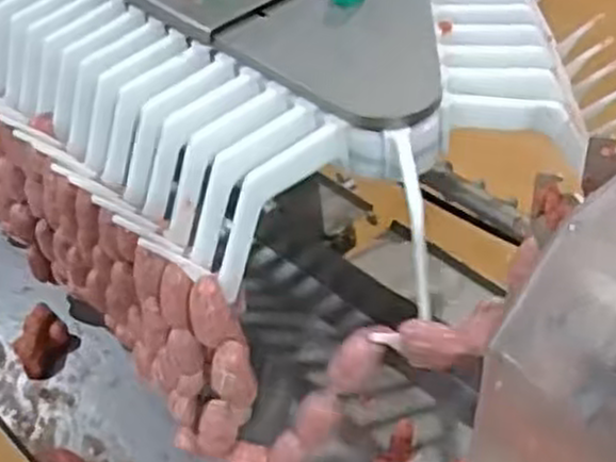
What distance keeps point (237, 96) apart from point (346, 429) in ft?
1.39

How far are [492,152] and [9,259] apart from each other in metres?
0.74

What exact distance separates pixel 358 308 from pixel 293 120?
0.42 meters

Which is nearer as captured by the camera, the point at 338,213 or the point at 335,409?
the point at 335,409

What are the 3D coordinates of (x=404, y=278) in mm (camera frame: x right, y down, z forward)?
(129, 63, 1123)

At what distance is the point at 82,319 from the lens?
113.0 cm

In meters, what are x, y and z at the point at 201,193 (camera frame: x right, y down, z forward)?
(-0.091, -0.033, 0.722)

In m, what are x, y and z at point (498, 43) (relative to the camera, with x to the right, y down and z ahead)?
(0.178, -0.176, 0.782)

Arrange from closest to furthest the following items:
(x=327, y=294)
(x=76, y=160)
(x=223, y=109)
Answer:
1. (x=223, y=109)
2. (x=76, y=160)
3. (x=327, y=294)

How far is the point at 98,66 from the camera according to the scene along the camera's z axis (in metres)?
0.82

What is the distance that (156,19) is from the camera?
865 mm

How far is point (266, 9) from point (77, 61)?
19.7 centimetres

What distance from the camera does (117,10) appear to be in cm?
89.0

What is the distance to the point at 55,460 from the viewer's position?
0.94 m

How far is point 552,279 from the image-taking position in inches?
16.09

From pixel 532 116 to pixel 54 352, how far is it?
676 millimetres

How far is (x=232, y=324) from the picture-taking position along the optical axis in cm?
71.1

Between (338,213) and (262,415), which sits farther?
(338,213)

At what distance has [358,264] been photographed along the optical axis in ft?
3.71

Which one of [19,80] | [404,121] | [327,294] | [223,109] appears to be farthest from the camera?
[327,294]

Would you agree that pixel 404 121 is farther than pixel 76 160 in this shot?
No

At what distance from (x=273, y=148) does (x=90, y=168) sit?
0.23 meters

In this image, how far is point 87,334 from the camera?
1098 millimetres
